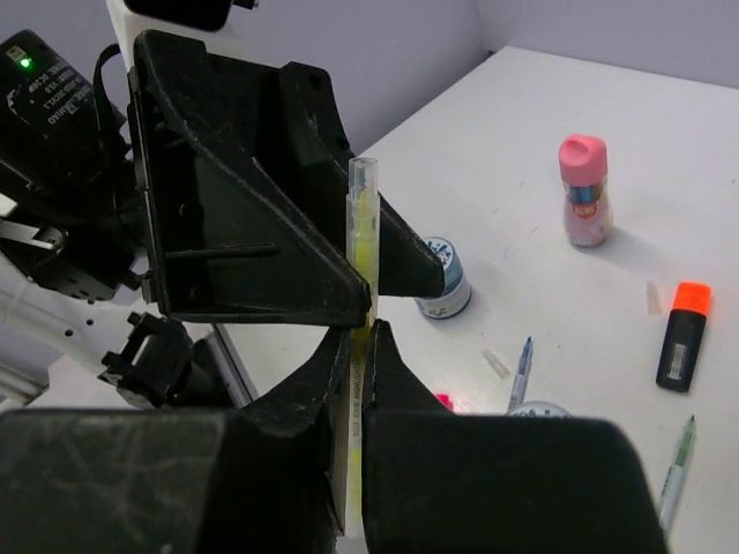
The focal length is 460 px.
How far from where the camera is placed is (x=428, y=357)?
487mm

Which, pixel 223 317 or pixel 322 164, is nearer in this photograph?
pixel 223 317

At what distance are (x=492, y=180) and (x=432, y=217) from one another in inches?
3.84

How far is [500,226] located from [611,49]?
1.147ft

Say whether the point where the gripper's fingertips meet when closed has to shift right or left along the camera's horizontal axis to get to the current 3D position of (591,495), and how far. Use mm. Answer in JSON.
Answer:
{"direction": "right", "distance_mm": 20}

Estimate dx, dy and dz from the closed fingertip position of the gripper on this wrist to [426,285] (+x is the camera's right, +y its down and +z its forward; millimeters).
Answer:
(22, -15, 5)

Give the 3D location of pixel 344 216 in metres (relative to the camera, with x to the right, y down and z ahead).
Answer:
(-0.014, -0.022, 0.176)

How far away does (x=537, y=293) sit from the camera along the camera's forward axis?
485 mm

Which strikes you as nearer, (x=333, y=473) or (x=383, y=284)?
(x=333, y=473)

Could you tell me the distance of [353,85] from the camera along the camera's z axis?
78.1cm

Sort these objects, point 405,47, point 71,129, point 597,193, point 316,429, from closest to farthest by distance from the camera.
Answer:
point 316,429, point 71,129, point 597,193, point 405,47

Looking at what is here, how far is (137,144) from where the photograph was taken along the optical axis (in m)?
0.169

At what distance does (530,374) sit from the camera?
1.419 feet

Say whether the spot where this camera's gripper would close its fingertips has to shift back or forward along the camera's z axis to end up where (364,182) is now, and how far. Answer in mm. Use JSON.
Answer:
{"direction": "back", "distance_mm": 26}

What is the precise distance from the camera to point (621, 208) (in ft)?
1.683

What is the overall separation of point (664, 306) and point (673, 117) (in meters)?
0.291

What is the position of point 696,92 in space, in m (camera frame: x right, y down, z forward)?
(0.411, -0.234, 0.580)

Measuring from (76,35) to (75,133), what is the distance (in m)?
0.498

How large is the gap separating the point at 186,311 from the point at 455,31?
846mm

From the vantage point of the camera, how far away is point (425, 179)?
0.682m

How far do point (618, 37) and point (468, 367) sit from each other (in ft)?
1.753

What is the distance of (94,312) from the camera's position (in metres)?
0.436

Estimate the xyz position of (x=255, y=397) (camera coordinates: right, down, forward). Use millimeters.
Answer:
(-149, 149, 544)

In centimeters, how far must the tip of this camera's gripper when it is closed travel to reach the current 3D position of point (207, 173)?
7.9

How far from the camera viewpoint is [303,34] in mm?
696

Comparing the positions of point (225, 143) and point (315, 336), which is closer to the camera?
point (225, 143)

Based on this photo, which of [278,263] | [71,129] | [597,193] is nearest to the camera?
[278,263]
